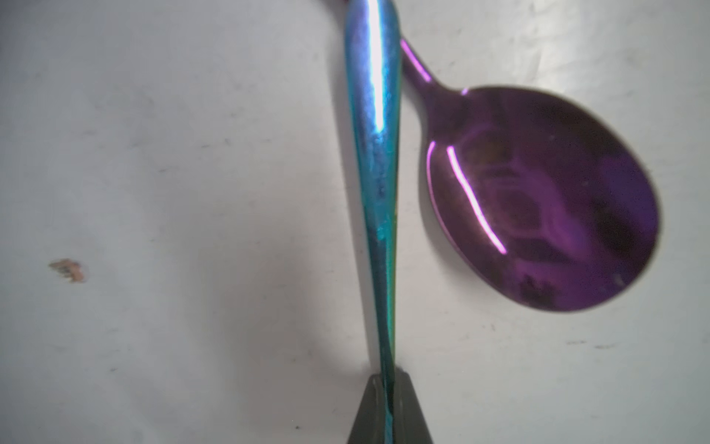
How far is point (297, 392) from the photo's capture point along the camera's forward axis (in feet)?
0.349

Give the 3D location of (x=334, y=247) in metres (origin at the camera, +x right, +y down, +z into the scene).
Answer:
(-0.013, 0.003, 0.077)

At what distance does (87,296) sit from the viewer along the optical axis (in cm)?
9.2

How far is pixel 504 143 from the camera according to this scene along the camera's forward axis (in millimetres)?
61

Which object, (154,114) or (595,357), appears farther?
(595,357)

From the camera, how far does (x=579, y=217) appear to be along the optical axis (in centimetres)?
6.4

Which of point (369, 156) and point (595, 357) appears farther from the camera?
point (595, 357)

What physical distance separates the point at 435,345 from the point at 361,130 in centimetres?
7.3

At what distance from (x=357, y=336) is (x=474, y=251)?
51mm

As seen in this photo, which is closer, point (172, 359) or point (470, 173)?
point (470, 173)

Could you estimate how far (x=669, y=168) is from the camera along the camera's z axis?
0.205ft

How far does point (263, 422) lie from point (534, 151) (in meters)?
0.149

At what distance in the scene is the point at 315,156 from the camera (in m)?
0.066

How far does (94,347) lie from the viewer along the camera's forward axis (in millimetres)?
103

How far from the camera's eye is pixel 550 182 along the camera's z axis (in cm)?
6.2

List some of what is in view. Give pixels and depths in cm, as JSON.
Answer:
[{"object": "glossy purple spoon bowl", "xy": [557, 200], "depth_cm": 6.3}, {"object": "iridescent blue-green metal spoon handle", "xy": [375, 154], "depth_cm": 6.2}]

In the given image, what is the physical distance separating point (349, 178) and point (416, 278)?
0.117 ft

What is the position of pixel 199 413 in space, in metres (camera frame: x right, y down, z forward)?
(-0.085, 0.078, 0.118)
